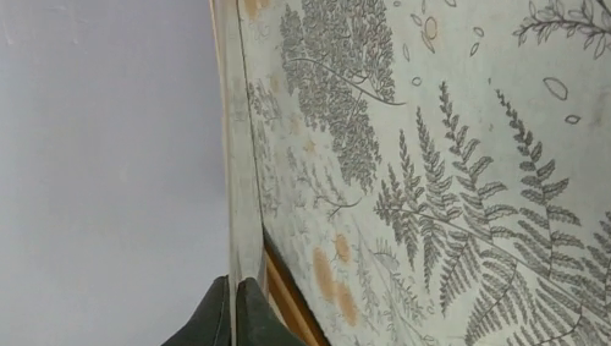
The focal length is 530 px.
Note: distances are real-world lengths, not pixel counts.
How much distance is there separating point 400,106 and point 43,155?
48.2cm

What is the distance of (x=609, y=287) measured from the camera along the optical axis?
0.137 meters

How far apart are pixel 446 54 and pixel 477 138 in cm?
3.0

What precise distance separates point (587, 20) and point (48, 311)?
0.690m

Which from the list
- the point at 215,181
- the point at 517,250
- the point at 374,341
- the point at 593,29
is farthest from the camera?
the point at 215,181

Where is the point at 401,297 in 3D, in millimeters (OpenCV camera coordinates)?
(45, 60, 254)

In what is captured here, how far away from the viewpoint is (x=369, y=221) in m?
0.274

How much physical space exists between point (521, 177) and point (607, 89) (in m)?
0.038

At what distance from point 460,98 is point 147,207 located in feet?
1.720

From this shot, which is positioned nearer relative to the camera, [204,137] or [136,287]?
[204,137]

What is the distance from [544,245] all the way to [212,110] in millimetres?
504

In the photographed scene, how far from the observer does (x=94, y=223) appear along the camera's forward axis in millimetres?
624

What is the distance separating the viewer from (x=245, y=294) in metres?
0.121

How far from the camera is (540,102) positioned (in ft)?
0.488

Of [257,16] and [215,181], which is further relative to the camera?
[215,181]

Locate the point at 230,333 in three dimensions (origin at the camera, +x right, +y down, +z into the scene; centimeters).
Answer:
(-1.4, 3.0, 9.6)

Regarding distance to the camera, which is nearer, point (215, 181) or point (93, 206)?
point (93, 206)

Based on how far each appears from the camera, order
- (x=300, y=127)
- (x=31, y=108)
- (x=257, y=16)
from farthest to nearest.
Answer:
(x=31, y=108)
(x=257, y=16)
(x=300, y=127)

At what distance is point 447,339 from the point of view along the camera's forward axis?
0.219 metres

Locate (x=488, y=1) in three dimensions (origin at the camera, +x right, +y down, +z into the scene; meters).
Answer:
(0.051, -0.048, 0.162)

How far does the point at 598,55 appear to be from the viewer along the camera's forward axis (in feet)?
0.427

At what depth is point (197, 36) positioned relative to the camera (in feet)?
1.899

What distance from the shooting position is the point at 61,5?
518mm
